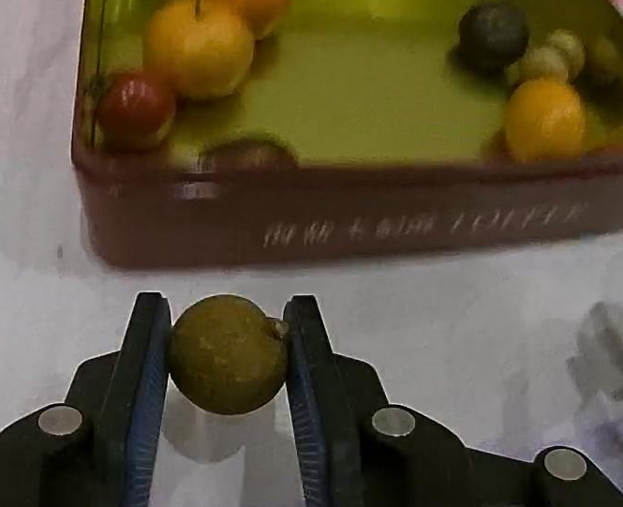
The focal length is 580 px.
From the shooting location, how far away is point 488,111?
25.0 centimetres

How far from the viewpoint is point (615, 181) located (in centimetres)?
18.8

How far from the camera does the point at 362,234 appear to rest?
0.18 metres

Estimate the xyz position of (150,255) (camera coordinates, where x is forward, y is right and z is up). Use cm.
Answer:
(17.1, -4.9, -0.1)

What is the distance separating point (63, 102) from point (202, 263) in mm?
91

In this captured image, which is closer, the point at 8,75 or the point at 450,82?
the point at 8,75

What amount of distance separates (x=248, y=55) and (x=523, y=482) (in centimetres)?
17.9

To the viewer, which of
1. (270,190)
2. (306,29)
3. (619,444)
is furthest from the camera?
(306,29)

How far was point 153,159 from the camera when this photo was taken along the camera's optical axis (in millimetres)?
199

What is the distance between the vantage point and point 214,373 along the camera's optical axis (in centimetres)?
10.9

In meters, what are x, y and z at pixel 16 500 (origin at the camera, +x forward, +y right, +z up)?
(0.062, -0.035, -0.033)

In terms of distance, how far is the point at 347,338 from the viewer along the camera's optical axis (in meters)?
0.18

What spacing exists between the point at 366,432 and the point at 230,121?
158 mm

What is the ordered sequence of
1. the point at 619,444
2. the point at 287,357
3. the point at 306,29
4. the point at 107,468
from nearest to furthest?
the point at 107,468
the point at 287,357
the point at 619,444
the point at 306,29

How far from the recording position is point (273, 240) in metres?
0.17

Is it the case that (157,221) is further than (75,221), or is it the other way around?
(75,221)

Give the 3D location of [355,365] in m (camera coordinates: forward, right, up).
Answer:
(0.102, 0.008, -0.020)

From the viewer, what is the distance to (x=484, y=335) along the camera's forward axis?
0.634ft

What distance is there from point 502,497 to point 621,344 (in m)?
0.16

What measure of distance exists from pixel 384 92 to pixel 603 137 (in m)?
0.12

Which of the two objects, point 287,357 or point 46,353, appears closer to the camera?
point 287,357

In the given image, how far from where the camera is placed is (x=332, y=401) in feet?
0.30

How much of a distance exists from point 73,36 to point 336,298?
0.522 ft
